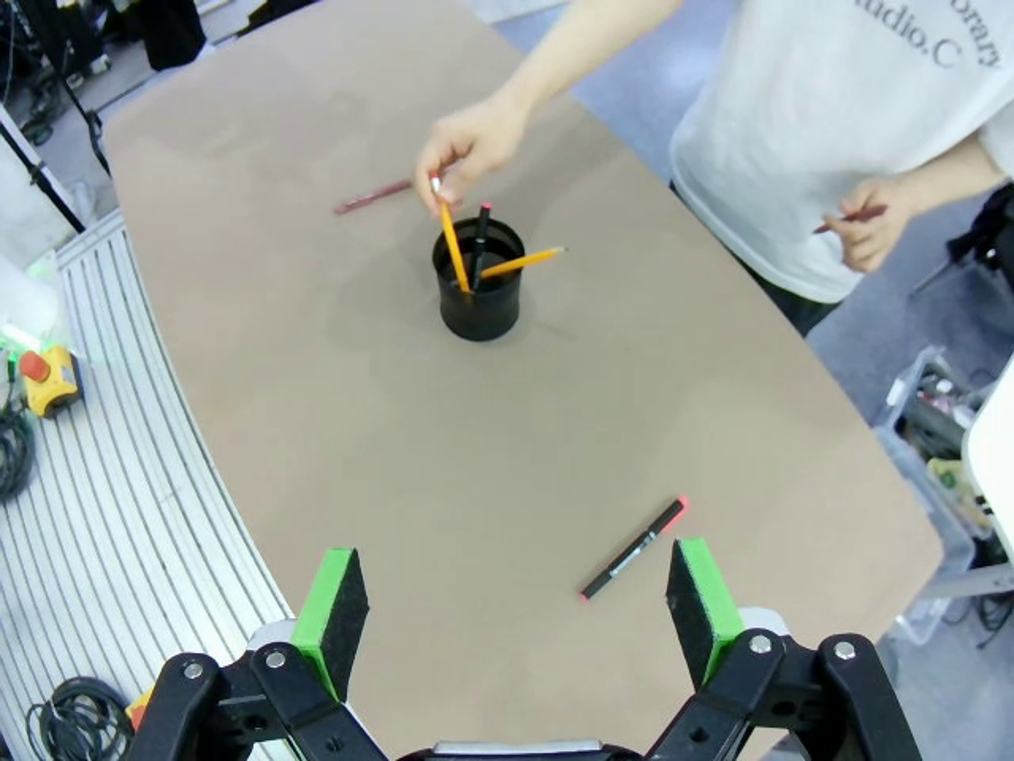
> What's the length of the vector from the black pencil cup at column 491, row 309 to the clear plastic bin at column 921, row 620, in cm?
It comes to 154.6 centimetres.
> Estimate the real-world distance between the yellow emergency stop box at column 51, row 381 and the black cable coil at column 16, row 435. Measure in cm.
About 12.1 centimetres apart.
